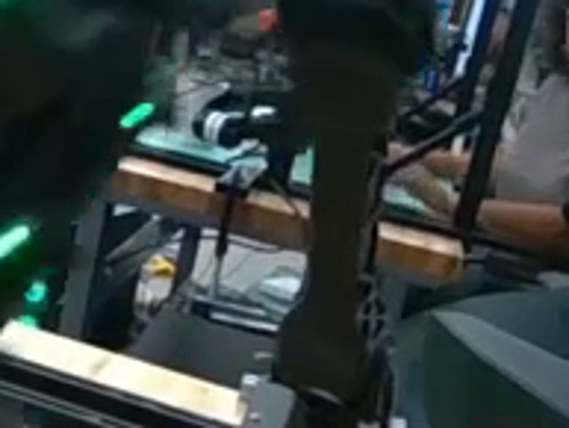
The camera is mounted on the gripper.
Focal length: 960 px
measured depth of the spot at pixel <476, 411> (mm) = 98
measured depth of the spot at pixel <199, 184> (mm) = 1711
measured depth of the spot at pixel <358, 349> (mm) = 697
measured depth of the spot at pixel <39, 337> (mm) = 877
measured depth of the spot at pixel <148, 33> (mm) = 252
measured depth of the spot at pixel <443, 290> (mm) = 1677
